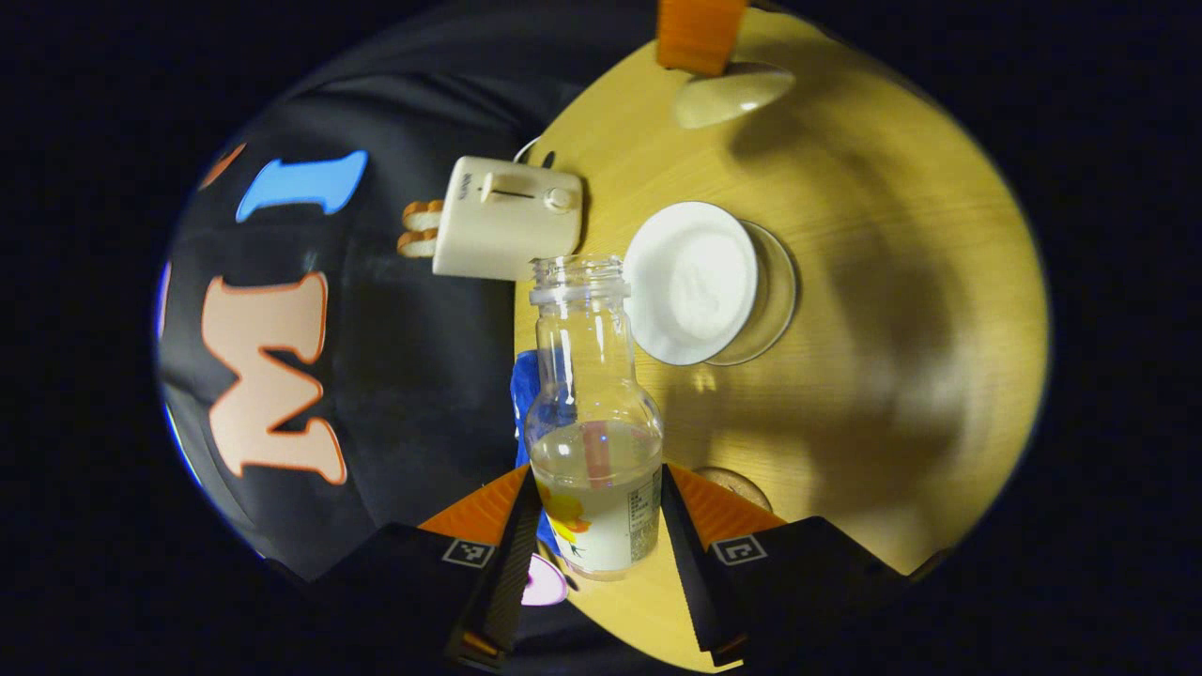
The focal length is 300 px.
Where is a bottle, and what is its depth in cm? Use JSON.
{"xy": [594, 425], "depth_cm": 9.6}
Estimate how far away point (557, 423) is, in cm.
9.8
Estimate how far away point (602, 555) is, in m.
0.100
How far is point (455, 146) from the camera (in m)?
0.408
